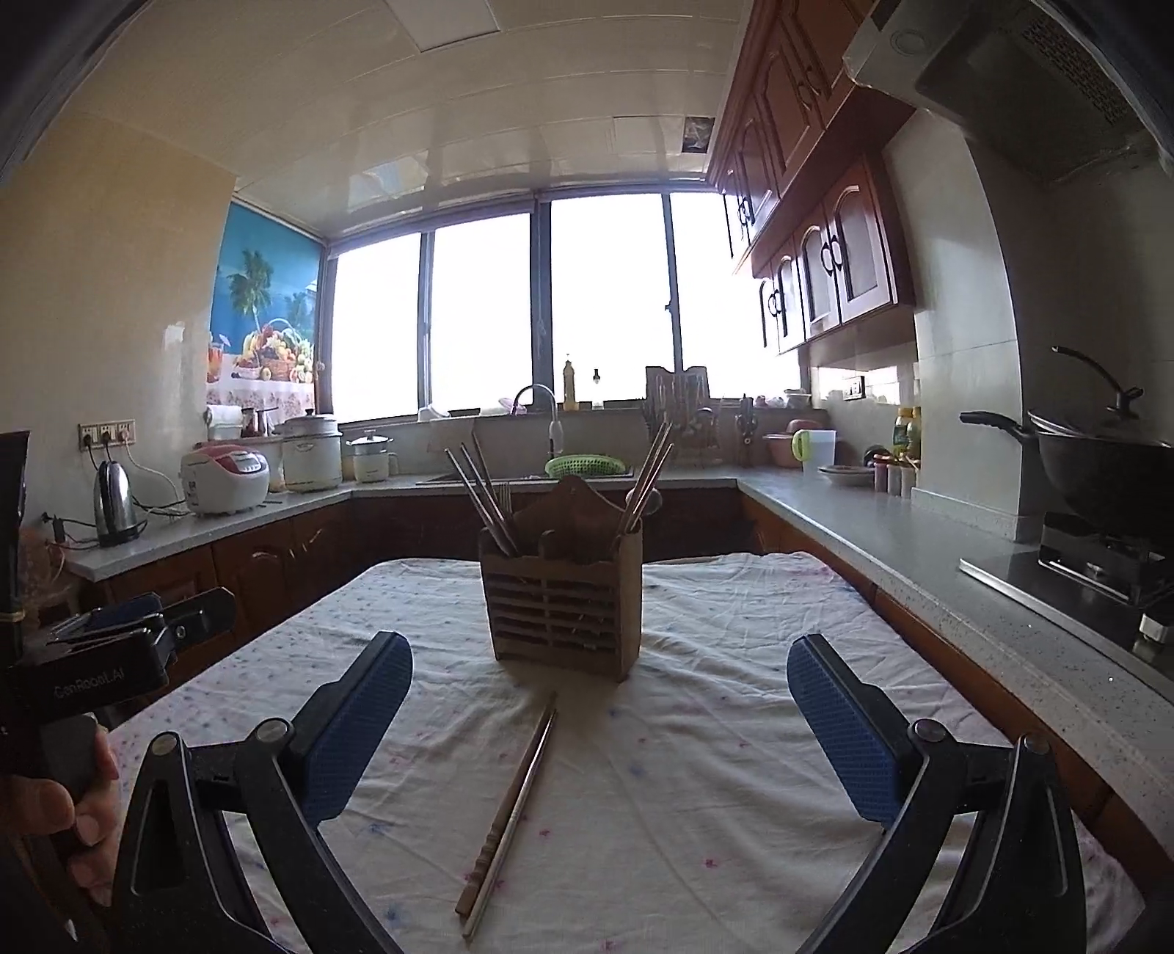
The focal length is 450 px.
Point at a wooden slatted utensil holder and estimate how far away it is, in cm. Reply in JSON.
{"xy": [564, 614], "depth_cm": 39.0}
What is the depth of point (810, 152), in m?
0.75
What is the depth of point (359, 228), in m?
1.96
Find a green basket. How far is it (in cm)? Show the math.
Pixel: (593, 461)
Edges: (545, 467), (625, 464)
Size in pixels = √((625 − 545)² + (467 − 464)²) = 80 px
Actual size ≈ 27.3 cm
Distance = focal length × actual size ÷ size in pixels = 450 × 27.3 ÷ 80 = 153.6 cm
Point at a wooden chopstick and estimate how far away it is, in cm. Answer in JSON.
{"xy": [495, 849], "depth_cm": 19.0}
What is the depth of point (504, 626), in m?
0.41
